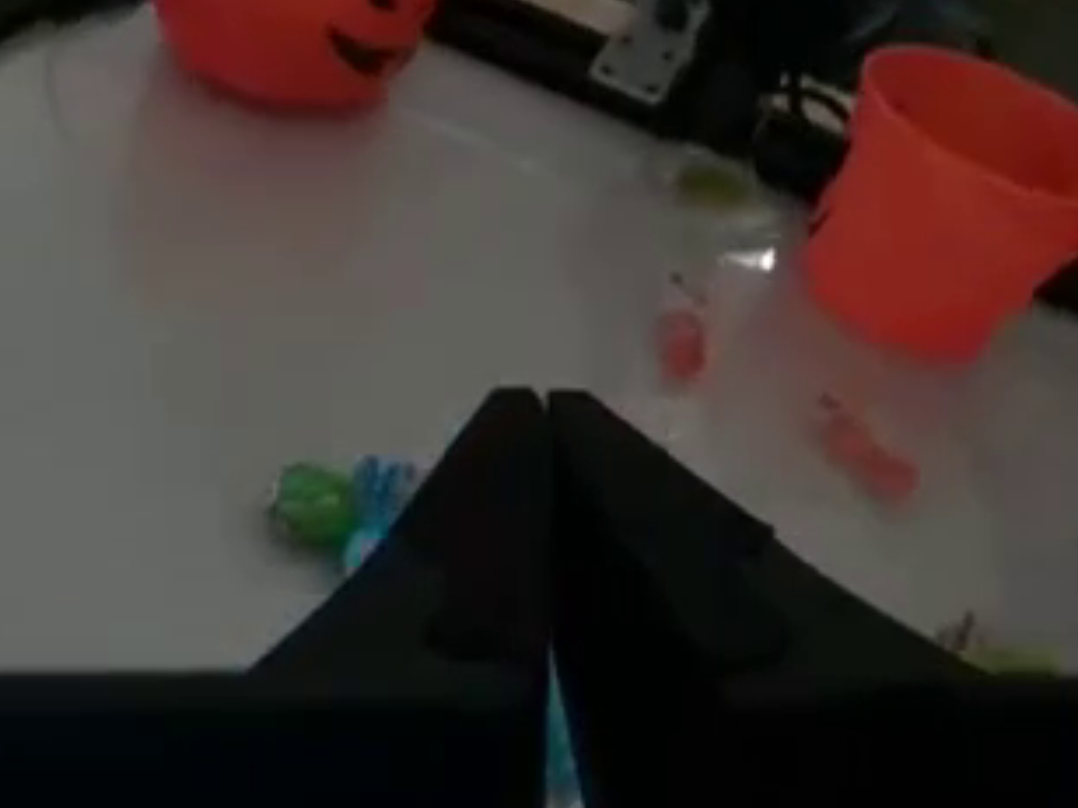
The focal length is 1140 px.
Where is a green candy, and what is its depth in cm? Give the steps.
Position in the image: (316, 519)
Edge pixels: (271, 498), (356, 515)
Size in pixels = √((356 - 271)² + (515 - 498)²) = 87 px
Actual size ≈ 3.1 cm
Distance from the camera = focal length × actual size / size in pixels = 1140 × 3.1 / 87 = 40.6 cm
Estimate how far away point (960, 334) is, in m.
0.58
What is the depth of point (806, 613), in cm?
6.5
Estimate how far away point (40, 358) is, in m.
0.44
